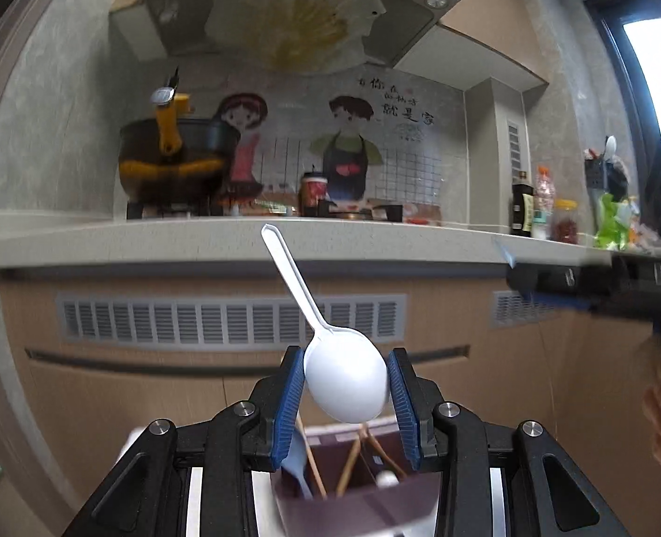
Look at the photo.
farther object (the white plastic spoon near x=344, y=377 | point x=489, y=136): point x=489, y=136
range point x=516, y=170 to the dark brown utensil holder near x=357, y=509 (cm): 117.5
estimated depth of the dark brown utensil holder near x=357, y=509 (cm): 19.7
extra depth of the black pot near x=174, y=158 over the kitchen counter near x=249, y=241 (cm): 11.9
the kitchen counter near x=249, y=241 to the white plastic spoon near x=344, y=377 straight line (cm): 28.1
